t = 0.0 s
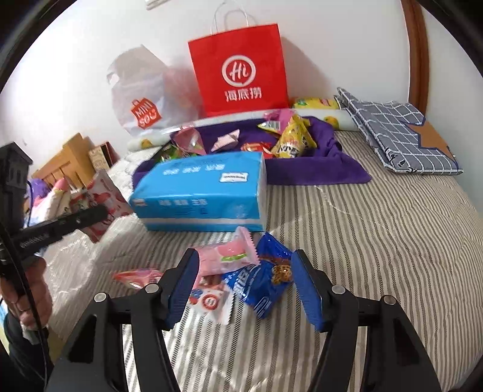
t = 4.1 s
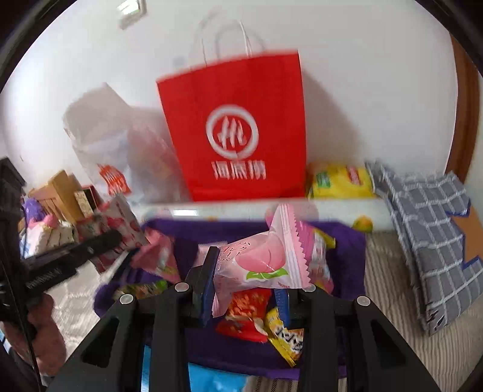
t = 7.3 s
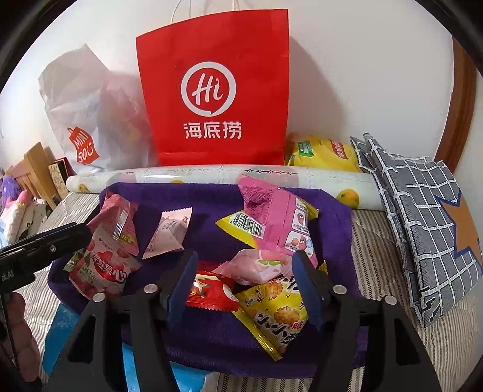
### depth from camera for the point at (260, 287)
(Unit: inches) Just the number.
5.3

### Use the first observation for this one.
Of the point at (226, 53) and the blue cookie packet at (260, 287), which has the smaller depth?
blue cookie packet at (260, 287)

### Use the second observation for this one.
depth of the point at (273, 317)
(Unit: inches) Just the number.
6.6

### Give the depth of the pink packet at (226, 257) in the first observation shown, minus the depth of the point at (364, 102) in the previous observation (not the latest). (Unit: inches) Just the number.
-4.7

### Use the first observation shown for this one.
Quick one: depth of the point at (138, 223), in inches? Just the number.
9.5

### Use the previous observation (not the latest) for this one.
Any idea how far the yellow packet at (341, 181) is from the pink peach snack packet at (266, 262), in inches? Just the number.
11.7

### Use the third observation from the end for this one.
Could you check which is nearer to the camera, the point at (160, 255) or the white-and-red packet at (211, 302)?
white-and-red packet at (211, 302)

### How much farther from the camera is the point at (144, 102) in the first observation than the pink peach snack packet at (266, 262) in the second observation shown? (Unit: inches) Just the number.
12.6

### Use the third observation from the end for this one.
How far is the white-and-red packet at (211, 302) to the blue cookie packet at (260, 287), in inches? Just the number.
1.8

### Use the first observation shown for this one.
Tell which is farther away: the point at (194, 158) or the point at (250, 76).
point at (250, 76)

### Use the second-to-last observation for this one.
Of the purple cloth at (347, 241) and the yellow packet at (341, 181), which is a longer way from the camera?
yellow packet

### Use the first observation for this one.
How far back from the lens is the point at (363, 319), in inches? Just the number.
2.2

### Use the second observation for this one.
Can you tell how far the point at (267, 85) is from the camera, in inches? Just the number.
8.4

